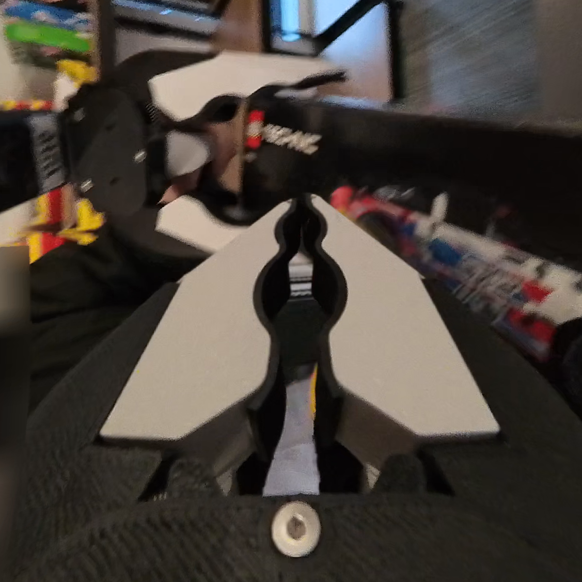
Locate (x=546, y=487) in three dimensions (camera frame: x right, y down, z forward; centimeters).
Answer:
(3.6, 2.7, 6.1)

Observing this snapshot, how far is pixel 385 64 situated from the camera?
1618 mm

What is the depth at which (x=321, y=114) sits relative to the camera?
0.158 metres

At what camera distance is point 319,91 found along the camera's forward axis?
6.509 feet

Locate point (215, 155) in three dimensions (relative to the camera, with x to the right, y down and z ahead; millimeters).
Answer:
(-50, -93, 272)

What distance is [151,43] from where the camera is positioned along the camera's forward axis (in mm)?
1774

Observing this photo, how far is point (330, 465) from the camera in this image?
0.249m

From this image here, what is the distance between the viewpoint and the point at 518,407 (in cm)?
7.0

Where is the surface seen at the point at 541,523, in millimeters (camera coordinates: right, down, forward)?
(33, 30, 57)

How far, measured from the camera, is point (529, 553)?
51 millimetres

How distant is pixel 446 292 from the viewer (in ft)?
0.303

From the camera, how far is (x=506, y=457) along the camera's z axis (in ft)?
0.211
